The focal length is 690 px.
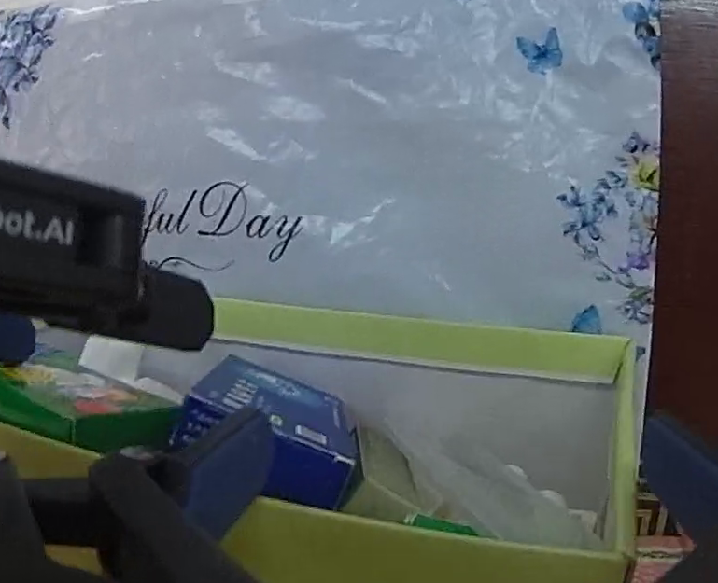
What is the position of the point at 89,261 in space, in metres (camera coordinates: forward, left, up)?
(0.114, 0.047, 0.005)

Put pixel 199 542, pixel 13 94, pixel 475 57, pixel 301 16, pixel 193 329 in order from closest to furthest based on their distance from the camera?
1. pixel 199 542
2. pixel 193 329
3. pixel 475 57
4. pixel 301 16
5. pixel 13 94

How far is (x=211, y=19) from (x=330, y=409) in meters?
0.196

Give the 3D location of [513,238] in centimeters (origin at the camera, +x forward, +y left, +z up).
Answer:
(28.3, -6.4, 2.2)

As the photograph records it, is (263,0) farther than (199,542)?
Yes

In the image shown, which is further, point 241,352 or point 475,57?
point 241,352

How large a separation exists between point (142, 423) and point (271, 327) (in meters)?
0.126

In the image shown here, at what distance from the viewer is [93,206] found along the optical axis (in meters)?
0.109

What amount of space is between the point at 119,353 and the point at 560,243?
0.191 meters

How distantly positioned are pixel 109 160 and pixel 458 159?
0.187 m

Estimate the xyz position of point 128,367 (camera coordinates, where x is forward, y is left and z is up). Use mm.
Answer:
(280, 97, -32)

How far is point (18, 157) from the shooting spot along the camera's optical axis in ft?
1.225

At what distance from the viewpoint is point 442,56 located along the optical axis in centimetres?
28.2

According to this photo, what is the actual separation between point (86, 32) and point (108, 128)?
5.8 cm

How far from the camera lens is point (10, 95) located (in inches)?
14.54

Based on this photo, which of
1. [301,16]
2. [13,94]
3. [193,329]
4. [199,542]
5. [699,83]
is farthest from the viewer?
[13,94]

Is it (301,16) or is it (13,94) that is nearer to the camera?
(301,16)

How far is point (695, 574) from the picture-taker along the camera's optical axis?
0.061 metres

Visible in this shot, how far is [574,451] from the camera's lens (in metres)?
0.277

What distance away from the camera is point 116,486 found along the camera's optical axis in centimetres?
8.6

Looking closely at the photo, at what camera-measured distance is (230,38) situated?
31.5 cm

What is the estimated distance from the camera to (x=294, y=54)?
30.5 cm

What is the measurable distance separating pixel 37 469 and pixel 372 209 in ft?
0.594
